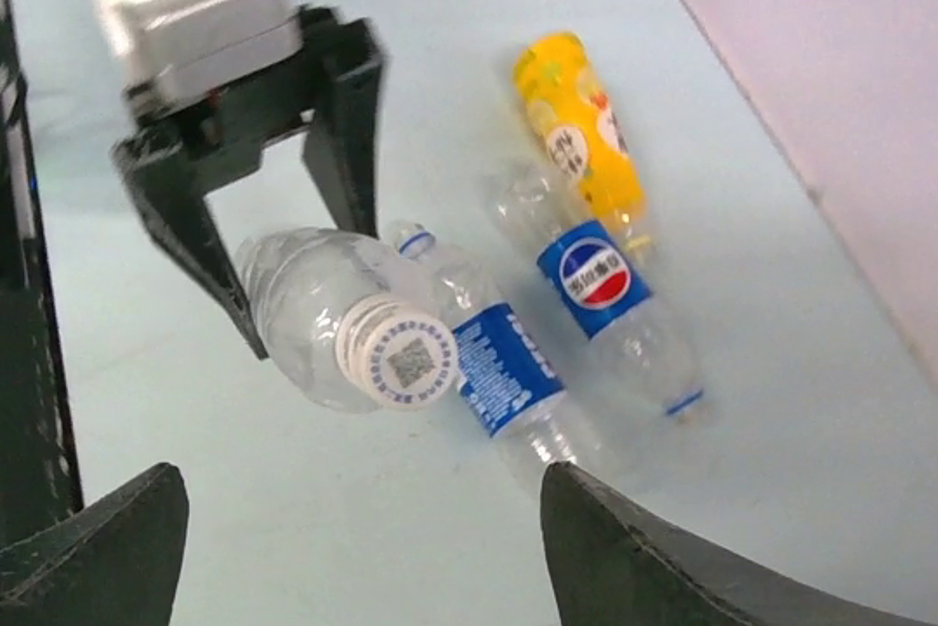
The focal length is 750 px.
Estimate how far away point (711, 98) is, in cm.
76.9
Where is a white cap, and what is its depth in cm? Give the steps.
Position in the image: (396, 341)
Endpoints: (348, 313), (445, 391)
Size in the image = √((445 − 348)² + (391 − 313)²) = 124 px
Physical size ≈ 3.6 cm
Distance from the camera = focal length × physical size ÷ size in the image = 750 × 3.6 ÷ 124 = 21.8 cm
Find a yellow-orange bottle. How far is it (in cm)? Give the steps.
Position in the image: (565, 98)
Endpoints: (535, 41), (642, 264)
Size in the image = √((642 − 535)² + (264 − 41)²) = 247 px
Physical size ≈ 21.4 cm
Distance from the camera = focal length × physical size ÷ size in the image = 750 × 21.4 ÷ 247 = 65.0 cm
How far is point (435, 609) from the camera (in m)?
0.472
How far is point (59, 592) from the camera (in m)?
0.089
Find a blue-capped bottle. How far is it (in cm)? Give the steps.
Position in the image: (620, 313)
Endpoints: (514, 173), (693, 413)
Size in the image = √((693 − 514)² + (413 − 173)²) = 299 px
Physical size ≈ 24.0 cm
Distance from the camera = focal length × physical size ÷ size in the image = 750 × 24.0 ÷ 299 = 60.2 cm
